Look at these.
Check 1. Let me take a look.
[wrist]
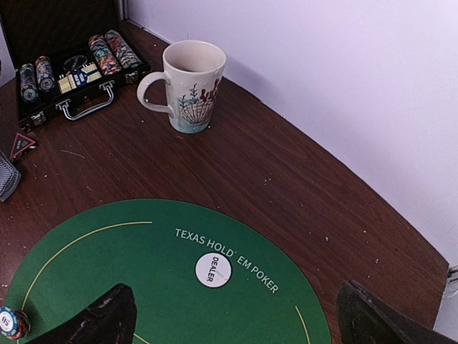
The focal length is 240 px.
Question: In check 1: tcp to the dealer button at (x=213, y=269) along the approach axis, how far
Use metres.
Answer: Around 0.165 metres.

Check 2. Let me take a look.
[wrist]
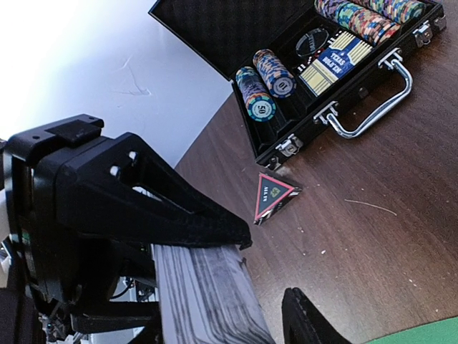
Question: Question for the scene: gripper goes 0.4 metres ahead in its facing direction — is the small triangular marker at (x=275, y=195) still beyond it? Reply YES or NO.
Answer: NO.

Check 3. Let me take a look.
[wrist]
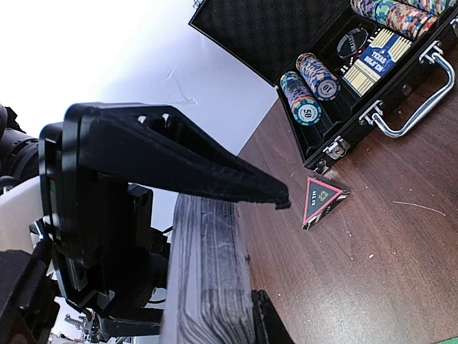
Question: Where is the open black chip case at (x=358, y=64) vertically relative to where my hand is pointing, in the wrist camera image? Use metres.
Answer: Up: 0.106 metres.

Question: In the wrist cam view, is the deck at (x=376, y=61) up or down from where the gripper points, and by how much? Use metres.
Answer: Up: 0.111 metres.

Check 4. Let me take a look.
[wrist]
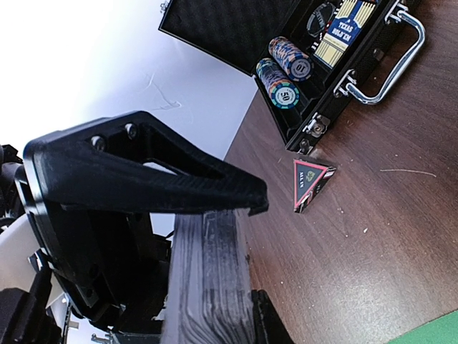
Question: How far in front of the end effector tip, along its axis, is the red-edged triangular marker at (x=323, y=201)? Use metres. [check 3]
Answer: Around 0.160 metres.

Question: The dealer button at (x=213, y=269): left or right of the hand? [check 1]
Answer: Left.

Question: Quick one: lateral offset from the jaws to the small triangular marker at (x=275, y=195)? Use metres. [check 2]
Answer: Right: 0.049 metres.

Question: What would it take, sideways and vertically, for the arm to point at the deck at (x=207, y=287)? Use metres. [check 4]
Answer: Left: 0.009 metres and up: 0.028 metres.

